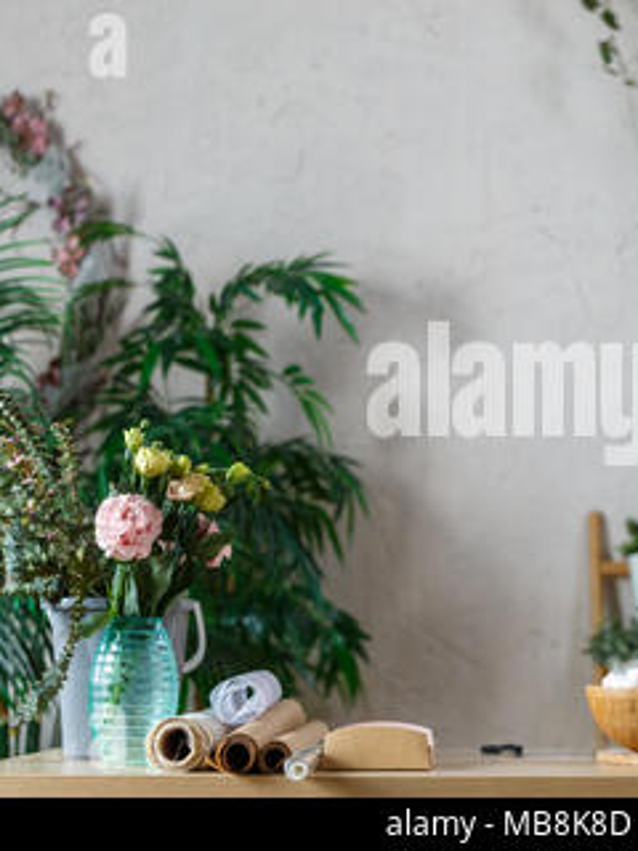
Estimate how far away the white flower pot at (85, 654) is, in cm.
199.2
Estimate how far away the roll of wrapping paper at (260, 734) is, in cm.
166.0
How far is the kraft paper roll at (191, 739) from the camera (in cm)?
168.1
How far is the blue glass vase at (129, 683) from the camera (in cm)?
186.3
